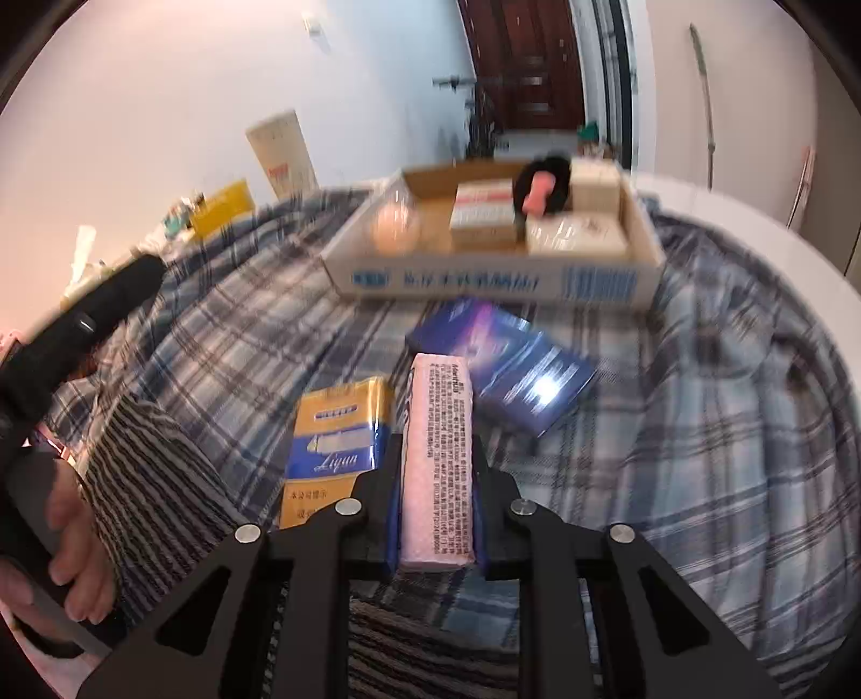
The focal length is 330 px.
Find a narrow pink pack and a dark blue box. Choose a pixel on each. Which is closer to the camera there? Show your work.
Narrow pink pack: at (442, 393), depth ≈ 11.0 cm
Dark blue box: at (506, 372), depth ≈ 15.7 cm
Depths: 11.0 < 15.7
Closer to the camera: narrow pink pack
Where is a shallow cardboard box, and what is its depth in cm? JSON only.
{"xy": [500, 280], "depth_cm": 20.4}
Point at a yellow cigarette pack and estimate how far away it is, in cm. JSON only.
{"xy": [336, 436], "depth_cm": 15.0}
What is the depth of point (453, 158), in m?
2.34
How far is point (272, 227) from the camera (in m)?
0.34
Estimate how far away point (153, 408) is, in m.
0.20
